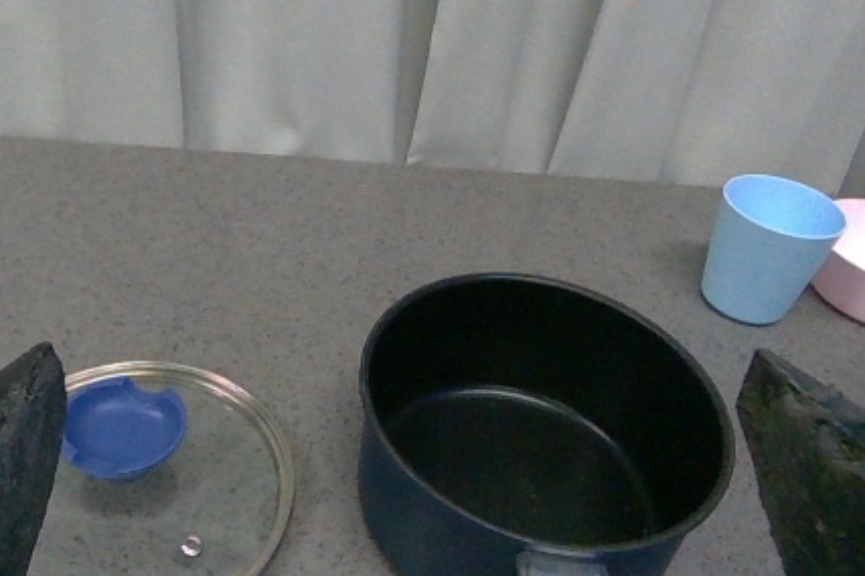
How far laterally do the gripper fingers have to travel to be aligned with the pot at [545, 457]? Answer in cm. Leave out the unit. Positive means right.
+11.1
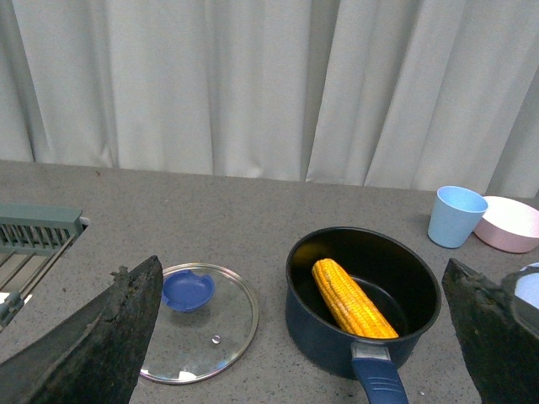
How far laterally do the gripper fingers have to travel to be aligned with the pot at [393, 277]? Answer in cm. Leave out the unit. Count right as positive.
+15.2
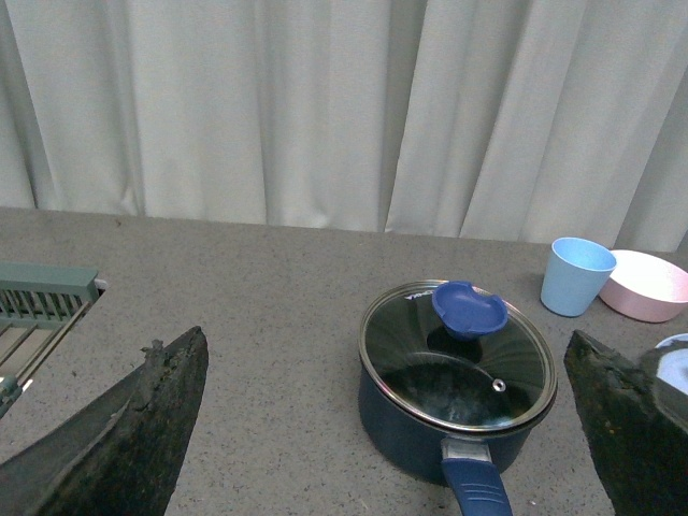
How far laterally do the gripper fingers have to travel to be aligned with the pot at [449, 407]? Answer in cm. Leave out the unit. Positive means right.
+6.9
